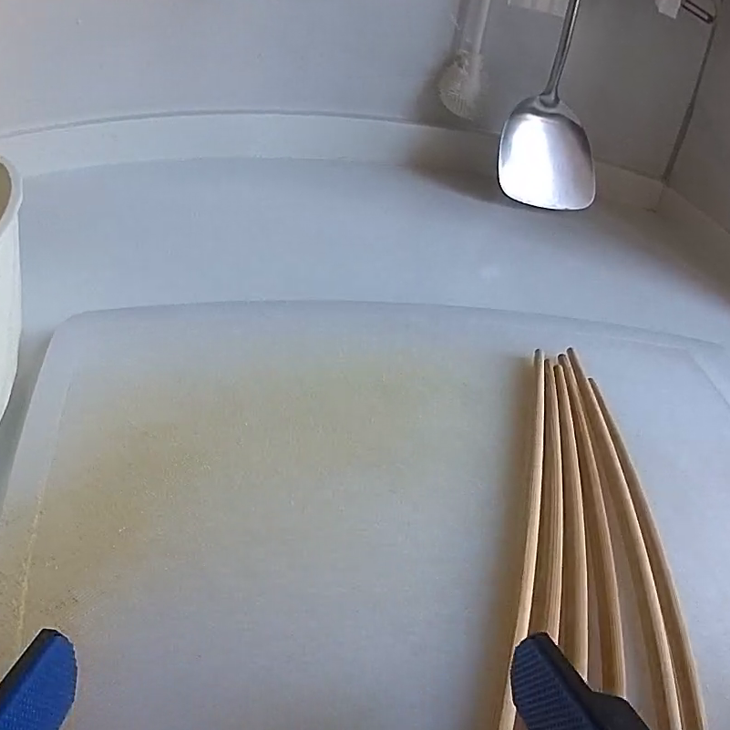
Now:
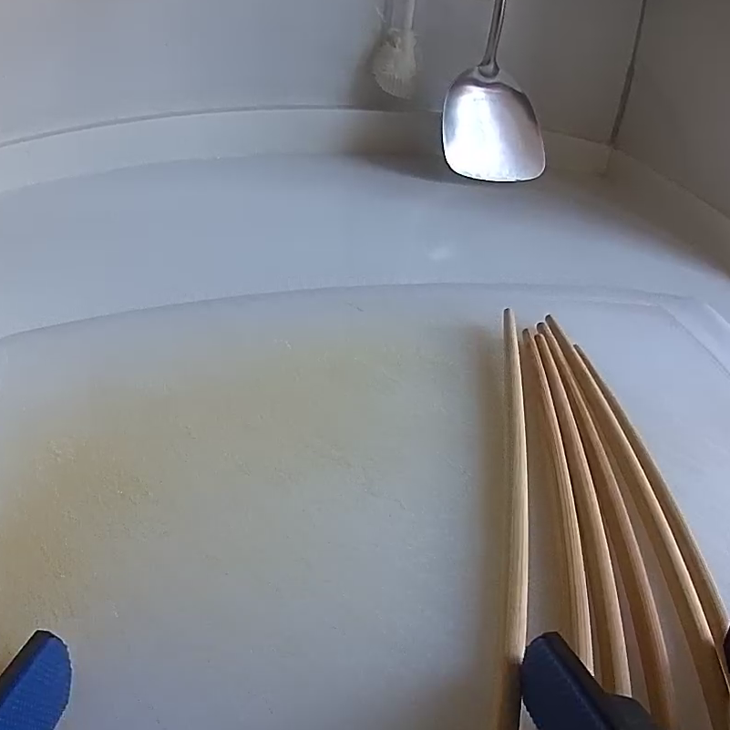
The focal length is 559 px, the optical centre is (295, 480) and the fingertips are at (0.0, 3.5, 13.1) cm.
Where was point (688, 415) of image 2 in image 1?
[693, 458]
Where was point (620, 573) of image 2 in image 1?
[596, 601]
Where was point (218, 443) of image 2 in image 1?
[273, 434]
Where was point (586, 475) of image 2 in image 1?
[579, 504]
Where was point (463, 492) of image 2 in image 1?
[476, 503]
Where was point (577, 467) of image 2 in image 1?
[572, 497]
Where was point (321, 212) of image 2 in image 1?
[379, 225]
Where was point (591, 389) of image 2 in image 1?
[598, 423]
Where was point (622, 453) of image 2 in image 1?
[617, 488]
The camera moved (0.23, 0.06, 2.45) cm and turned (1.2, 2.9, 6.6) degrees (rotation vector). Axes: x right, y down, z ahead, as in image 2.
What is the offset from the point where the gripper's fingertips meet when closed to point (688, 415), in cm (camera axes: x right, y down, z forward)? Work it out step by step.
In image 1: (693, 458)
Lens distortion: too large to triangulate
Depth by eye ≈ 18.5 cm
Right of the camera ≈ 16.0 cm
Down from the camera ≈ -2.7 cm
From the fingertips = (right, down, depth) − fingertips = (16.0, -2.7, 18.5) − (0.0, 3.5, 13.1) = (16.0, -6.2, 5.4) cm
Would closing now pinch that exact spot? no
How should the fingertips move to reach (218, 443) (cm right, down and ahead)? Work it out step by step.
In image 1: (273, 434)
Lens distortion: too large to triangulate
Depth by eye ≈ 16.0 cm
Right of the camera = (x − centre x) × depth ÷ focal length = (218 − 295) × 16.0 ÷ 559 = -2.2 cm
Down from the camera = (y − centre y) × depth ÷ focal length = (443 − 480) × 16.0 ÷ 559 = -1.1 cm
From the fingertips = (right, down, depth) − fingertips = (-2.2, -1.1, 16.0) − (0.0, 3.5, 13.1) = (-2.2, -4.6, 2.9) cm
Would closing now pinch that exact spot? no
